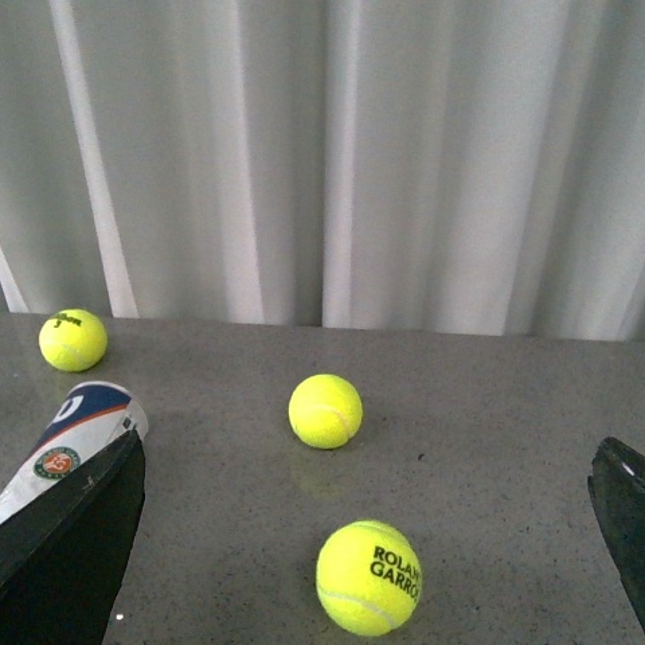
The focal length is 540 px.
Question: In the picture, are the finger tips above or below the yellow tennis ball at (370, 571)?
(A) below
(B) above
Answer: B

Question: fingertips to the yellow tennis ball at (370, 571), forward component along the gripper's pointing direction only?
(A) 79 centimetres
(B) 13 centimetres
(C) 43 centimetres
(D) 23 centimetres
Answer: B

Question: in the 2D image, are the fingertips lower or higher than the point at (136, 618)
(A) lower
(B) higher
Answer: B

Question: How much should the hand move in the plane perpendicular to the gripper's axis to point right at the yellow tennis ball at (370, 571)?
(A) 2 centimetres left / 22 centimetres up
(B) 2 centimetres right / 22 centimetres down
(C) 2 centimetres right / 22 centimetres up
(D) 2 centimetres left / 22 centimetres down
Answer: B

